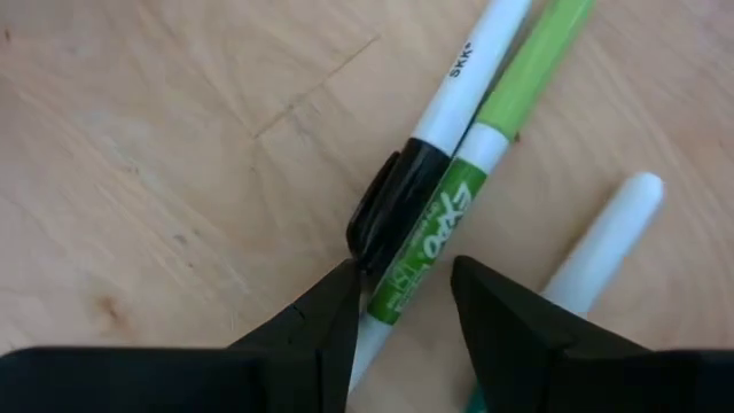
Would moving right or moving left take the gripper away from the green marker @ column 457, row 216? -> Left
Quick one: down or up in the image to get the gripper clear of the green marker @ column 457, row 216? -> Down
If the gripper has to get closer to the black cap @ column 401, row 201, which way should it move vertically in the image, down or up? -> Up
